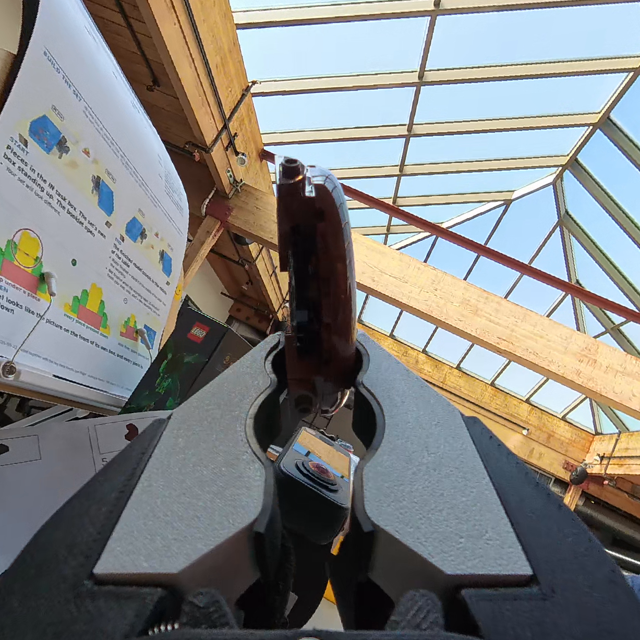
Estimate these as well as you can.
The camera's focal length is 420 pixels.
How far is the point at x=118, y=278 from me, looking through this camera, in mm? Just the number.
450
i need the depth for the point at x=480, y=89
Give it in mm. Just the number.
5299
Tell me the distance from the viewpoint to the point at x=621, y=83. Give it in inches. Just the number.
207.2
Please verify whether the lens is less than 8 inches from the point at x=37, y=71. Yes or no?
no
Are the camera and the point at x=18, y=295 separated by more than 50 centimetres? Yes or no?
no
